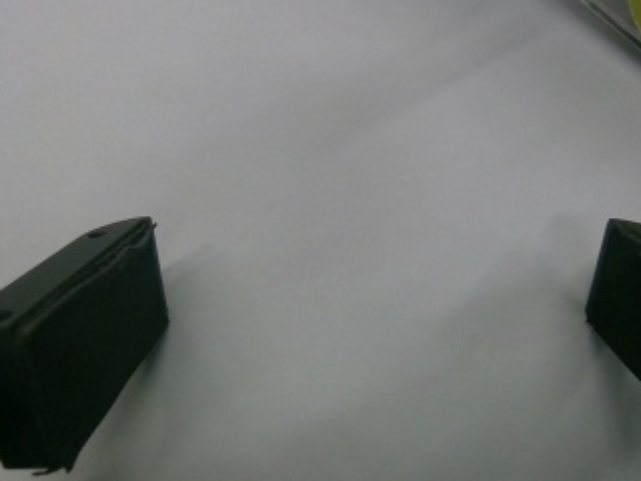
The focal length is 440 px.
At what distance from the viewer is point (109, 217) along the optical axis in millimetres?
110

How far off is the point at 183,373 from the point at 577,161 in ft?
0.354

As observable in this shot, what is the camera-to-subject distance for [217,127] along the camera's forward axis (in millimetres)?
118

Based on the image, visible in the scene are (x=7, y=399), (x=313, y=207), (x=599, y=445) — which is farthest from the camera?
(x=313, y=207)

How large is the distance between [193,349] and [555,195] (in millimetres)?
93

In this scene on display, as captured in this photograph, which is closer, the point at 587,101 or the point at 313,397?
the point at 313,397

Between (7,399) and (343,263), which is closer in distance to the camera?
(7,399)

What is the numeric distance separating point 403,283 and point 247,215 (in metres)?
0.041

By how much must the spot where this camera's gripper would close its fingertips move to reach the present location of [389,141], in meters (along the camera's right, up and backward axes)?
(0.001, 0.034, -0.001)

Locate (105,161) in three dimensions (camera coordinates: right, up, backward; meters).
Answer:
(-0.055, 0.020, -0.115)

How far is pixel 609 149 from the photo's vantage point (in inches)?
4.29

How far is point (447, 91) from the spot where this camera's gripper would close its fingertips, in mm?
53

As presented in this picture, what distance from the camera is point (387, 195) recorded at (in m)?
0.107

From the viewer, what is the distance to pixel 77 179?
4.48 inches

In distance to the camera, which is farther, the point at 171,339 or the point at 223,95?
the point at 223,95

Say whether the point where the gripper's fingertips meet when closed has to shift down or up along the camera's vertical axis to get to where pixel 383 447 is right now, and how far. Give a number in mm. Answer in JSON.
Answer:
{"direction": "down", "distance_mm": 34}

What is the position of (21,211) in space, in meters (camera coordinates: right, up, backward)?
(-0.073, 0.007, -0.111)

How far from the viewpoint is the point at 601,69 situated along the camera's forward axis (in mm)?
119

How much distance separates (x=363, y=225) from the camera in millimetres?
105

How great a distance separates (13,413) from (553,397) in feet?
0.305

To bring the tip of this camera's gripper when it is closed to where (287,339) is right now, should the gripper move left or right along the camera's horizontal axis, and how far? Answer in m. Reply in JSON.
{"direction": "left", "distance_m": 0.024}

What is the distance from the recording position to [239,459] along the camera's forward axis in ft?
0.284

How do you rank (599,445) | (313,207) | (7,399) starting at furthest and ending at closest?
(313,207), (599,445), (7,399)

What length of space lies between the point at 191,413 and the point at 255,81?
0.087 m

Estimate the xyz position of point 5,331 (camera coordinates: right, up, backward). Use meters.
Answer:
(-0.037, -0.011, -0.054)

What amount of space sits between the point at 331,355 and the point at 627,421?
0.189 feet

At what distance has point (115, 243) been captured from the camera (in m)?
0.076
